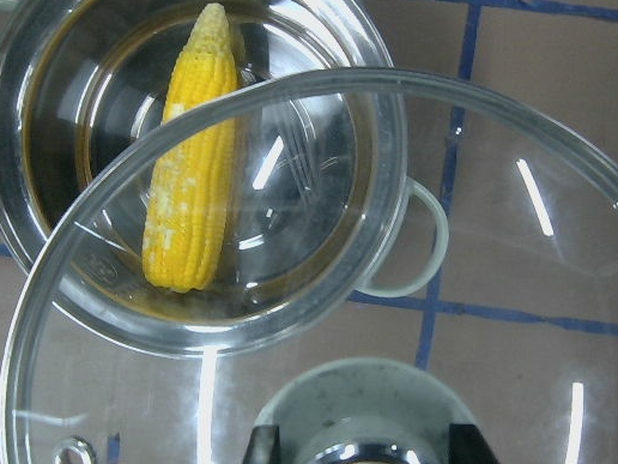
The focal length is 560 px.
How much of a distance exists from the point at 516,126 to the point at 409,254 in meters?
0.258

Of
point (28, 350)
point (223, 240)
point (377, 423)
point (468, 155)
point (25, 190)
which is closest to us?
point (377, 423)

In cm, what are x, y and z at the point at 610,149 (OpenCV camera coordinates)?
(23.3, -6.4, 42.9)

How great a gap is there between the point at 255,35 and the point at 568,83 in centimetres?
24.0

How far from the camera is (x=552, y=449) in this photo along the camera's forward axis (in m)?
0.448

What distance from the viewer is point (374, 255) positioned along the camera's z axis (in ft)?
1.038

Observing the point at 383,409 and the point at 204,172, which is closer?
the point at 383,409

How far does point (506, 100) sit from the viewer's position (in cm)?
18.8

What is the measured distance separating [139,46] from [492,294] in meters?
0.318

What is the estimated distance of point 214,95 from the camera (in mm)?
350

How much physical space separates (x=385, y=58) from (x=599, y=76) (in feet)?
0.722

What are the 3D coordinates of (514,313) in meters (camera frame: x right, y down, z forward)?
(0.165, 0.065, 0.442)

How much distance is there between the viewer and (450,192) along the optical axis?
0.437 metres

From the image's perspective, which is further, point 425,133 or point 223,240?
point 425,133

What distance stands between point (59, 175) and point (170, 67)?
4.16 inches

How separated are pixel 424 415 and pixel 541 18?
0.376 meters

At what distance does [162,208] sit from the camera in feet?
1.162

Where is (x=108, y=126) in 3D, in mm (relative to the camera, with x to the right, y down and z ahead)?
(-140, -73, 396)

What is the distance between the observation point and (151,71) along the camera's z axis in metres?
0.392

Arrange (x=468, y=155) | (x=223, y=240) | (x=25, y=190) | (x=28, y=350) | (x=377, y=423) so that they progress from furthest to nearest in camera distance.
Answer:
1. (x=468, y=155)
2. (x=223, y=240)
3. (x=25, y=190)
4. (x=28, y=350)
5. (x=377, y=423)

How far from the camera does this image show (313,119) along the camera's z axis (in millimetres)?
393

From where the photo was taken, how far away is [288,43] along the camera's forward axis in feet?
1.240

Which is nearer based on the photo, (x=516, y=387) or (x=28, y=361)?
(x=28, y=361)
